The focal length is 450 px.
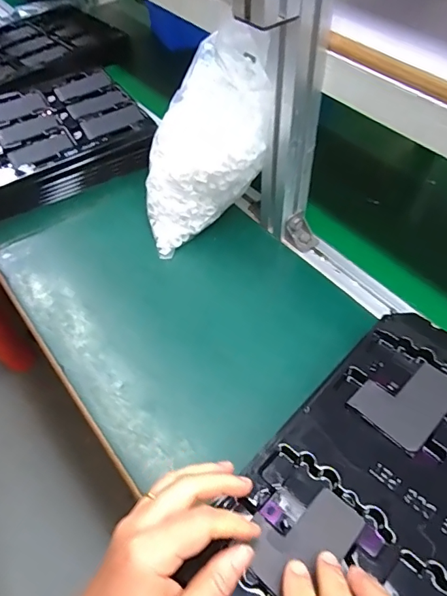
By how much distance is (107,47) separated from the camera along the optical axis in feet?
2.76

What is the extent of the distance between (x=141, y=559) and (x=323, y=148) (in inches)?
26.09

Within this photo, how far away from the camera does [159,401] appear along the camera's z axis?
0.43 metres

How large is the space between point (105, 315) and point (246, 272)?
0.556ft

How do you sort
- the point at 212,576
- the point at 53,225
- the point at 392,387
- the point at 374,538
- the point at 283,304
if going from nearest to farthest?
the point at 212,576 → the point at 374,538 → the point at 392,387 → the point at 283,304 → the point at 53,225

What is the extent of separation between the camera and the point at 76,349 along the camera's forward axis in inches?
18.36

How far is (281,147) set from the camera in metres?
0.46

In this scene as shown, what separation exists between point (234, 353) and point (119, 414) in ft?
0.42

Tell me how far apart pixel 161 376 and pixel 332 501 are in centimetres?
20.2

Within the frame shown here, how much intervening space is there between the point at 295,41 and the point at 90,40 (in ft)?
2.06

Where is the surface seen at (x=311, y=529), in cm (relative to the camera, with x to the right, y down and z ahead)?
(6.0, 15.9, 30.8)

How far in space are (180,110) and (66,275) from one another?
0.23 meters

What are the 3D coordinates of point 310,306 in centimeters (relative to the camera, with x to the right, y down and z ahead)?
(9.6, 1.0, 49.9)

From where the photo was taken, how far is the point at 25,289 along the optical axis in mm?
515

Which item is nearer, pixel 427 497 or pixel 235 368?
pixel 427 497

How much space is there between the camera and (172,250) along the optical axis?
1.800 ft

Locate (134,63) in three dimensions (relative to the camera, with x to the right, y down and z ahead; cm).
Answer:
(-21.2, -56.3, 107.6)

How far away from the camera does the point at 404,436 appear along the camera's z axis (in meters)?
0.34

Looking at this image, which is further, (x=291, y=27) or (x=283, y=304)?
(x=283, y=304)

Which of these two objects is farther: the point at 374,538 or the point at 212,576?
the point at 374,538

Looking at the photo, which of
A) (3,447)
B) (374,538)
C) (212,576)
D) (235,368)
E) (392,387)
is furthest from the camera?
(3,447)

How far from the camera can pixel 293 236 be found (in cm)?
55.1

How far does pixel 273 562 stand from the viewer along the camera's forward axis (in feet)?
0.97
